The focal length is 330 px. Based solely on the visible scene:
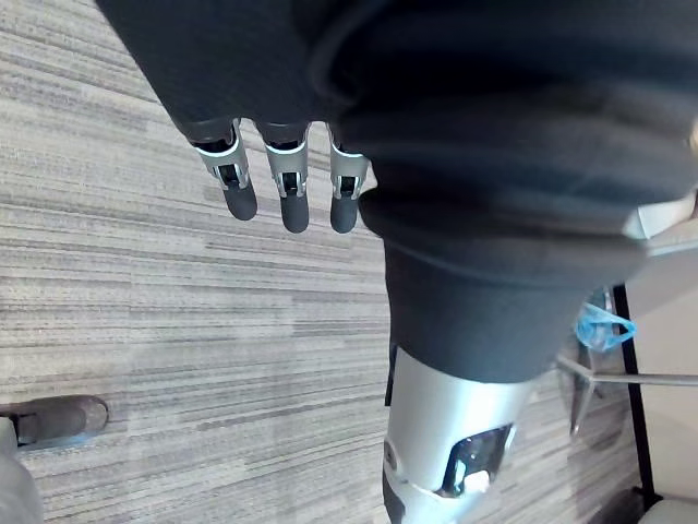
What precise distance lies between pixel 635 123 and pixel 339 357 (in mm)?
742

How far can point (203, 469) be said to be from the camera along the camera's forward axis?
0.577m

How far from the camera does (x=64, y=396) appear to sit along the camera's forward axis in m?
0.490

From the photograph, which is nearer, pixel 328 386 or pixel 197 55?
pixel 197 55

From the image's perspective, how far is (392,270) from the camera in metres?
0.080

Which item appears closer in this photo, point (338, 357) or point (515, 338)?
point (515, 338)

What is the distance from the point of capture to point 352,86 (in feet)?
0.209

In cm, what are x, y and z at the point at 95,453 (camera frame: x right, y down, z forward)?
(-39.7, 27.4, 50.1)

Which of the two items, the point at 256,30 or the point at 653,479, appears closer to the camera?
the point at 256,30

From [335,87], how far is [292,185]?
0.319 ft

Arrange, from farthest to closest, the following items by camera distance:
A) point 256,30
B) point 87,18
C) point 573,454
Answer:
point 573,454 → point 87,18 → point 256,30

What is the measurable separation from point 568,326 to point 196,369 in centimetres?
63.6

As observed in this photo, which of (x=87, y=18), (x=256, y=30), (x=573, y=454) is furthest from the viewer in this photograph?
(x=573, y=454)

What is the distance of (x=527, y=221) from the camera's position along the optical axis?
0.061 metres

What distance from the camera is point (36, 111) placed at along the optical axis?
0.510 metres

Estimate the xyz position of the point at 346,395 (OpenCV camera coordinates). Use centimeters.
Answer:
(-2.5, 27.9, 75.1)

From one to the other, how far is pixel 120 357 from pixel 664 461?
2107 millimetres

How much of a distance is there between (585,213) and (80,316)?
658 mm

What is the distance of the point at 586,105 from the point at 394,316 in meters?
0.057

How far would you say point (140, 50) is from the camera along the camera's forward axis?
0.070 metres

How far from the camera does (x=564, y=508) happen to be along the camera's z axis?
114.5 centimetres

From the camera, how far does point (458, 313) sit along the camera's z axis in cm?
6.9

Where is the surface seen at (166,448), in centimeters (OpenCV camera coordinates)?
(-31.7, 29.1, 55.1)
